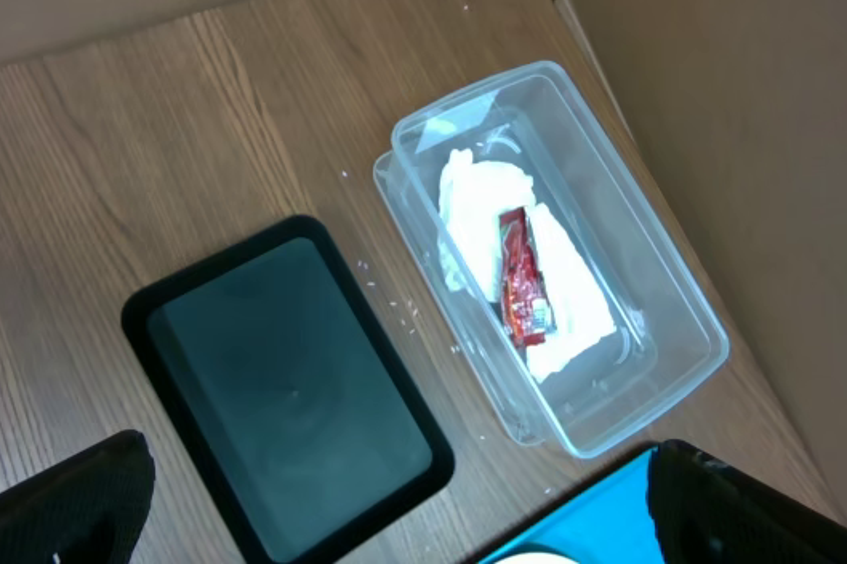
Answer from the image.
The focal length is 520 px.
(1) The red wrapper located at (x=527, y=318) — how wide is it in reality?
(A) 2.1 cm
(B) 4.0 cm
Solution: B
